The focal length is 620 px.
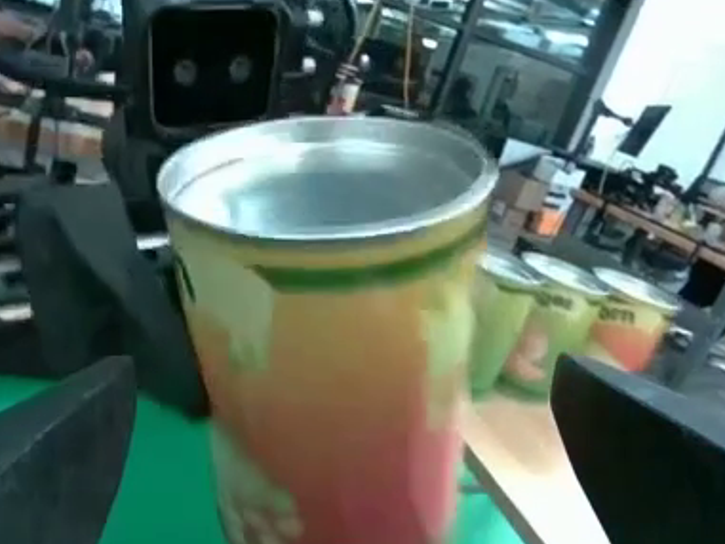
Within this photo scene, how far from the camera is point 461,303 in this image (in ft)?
0.434

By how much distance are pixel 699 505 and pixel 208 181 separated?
105 millimetres

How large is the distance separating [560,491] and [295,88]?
0.993ft

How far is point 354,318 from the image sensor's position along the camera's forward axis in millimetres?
118

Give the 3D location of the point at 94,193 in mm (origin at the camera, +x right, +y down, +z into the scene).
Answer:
(-76, -22, 168)

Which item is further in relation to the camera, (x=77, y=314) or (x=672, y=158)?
(x=672, y=158)

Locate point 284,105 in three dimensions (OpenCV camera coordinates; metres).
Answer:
(-0.029, -0.060, 0.222)

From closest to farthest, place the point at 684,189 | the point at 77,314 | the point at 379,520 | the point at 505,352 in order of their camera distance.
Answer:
the point at 379,520, the point at 77,314, the point at 505,352, the point at 684,189

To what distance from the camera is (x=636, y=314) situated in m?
0.480

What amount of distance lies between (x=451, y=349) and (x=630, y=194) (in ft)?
12.665

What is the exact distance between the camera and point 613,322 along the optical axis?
484mm

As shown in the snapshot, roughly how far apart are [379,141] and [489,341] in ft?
1.004

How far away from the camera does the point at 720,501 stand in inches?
2.96

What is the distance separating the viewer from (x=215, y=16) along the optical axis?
0.190 m

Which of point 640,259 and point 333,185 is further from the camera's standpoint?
point 640,259

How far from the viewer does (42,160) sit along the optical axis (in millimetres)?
1386

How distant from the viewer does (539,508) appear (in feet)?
1.208

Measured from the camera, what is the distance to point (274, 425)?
0.425 ft

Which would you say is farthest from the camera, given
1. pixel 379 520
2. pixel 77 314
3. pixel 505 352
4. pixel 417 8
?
pixel 417 8

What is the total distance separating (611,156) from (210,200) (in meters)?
4.403

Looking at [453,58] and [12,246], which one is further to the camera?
[453,58]

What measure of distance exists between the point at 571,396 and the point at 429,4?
523.7 centimetres

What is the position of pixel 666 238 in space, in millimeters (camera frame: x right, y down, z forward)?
(1523, -167, 3282)
